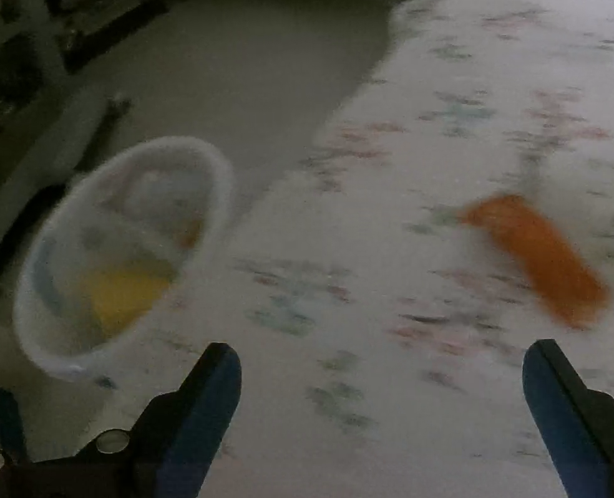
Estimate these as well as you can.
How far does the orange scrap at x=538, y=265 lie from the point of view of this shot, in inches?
5.7 inches
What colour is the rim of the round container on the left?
White
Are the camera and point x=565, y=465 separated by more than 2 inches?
yes
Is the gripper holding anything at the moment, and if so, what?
Nothing, its fingers are apart
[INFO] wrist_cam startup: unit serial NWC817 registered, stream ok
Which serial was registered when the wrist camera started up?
NWC817
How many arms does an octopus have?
An octopus has eight arms.
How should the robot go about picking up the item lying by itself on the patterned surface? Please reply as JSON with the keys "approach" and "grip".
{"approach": "come down slowly from above with the fingers on either side of its long edges", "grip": "close gently near the middle, since it may be soft"}
